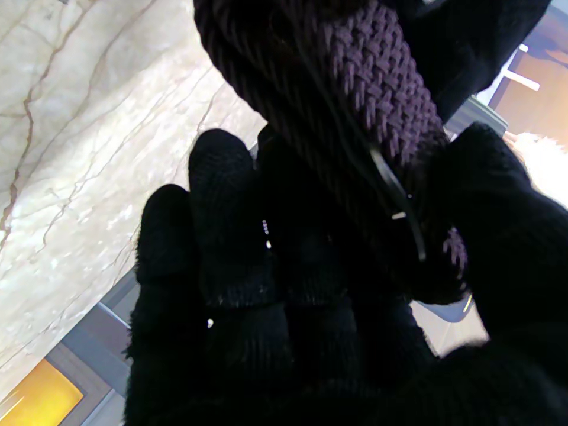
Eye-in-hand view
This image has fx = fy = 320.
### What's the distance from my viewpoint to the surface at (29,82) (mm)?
I'd estimate 183 millimetres.

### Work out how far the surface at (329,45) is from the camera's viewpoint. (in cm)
The depth is 7.1 centimetres.

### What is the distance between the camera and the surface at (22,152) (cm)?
Looks like 20.6 centimetres.

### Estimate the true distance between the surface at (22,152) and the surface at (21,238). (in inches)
That's roughly 3.0 inches.

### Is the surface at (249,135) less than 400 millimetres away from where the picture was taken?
No

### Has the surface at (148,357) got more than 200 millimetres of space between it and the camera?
No

